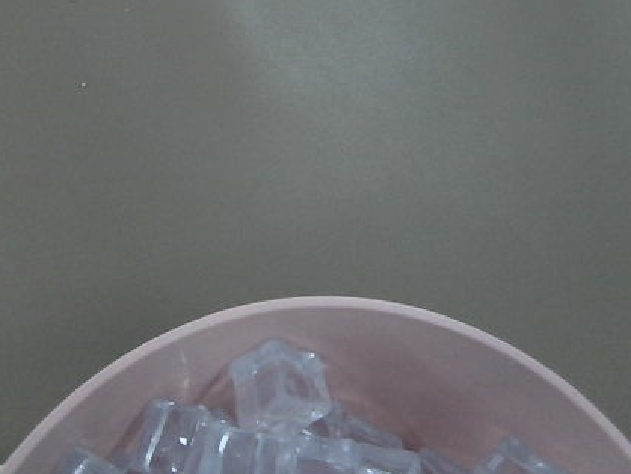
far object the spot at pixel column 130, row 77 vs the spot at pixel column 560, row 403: The spot at pixel column 130, row 77.
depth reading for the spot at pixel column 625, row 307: 12.8 inches.
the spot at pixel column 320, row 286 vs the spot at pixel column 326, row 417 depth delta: 3.5 inches.
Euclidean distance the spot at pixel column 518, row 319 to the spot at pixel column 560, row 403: 3.7 inches.
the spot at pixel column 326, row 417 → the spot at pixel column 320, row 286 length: 3.7 inches.
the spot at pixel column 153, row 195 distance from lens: 12.7 inches.
